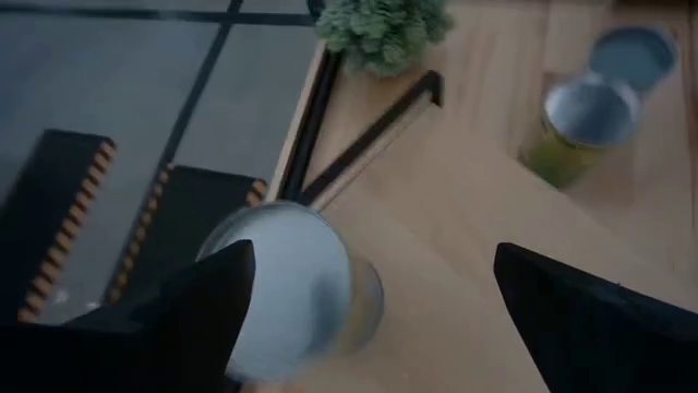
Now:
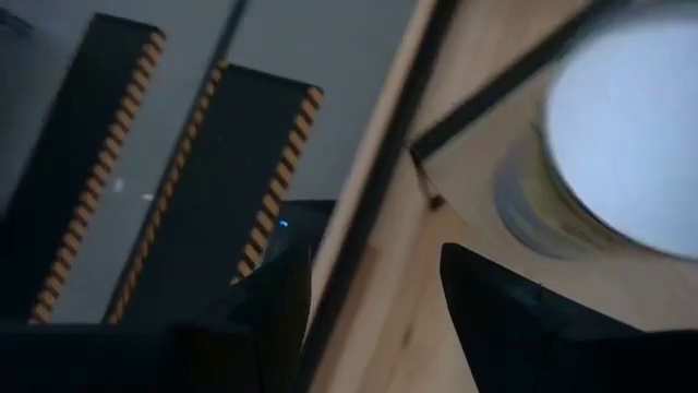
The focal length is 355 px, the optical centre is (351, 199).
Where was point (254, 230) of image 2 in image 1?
hidden
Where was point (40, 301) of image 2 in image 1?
out of view
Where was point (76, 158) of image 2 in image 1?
[17, 273]
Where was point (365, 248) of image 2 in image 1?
hidden
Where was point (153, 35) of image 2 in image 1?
[103, 145]
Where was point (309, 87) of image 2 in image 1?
[253, 181]
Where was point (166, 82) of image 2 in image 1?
[115, 187]
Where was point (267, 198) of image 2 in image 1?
hidden
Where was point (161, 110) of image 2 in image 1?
[110, 215]
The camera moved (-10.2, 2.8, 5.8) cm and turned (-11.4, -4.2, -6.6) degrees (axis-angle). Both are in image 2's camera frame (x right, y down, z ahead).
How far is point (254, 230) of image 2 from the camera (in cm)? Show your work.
Same point in image 1: hidden, so can't triangulate
Depth ≈ 128.8 cm
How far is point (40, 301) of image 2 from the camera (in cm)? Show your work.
Same point in image 1: out of view, so can't triangulate
Depth ≈ 148.6 cm
